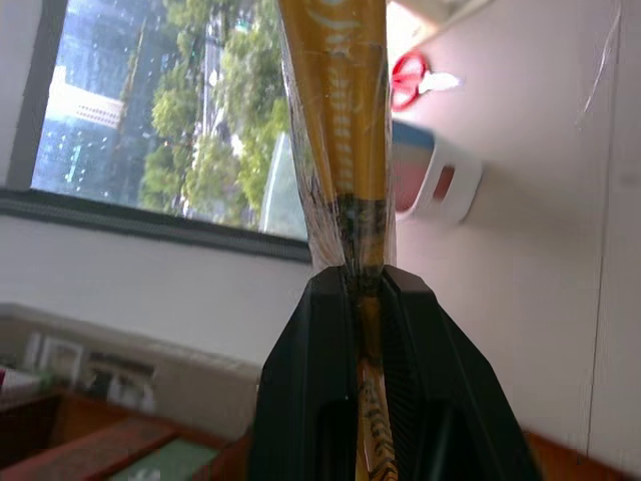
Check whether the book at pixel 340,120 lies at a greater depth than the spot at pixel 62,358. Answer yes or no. no
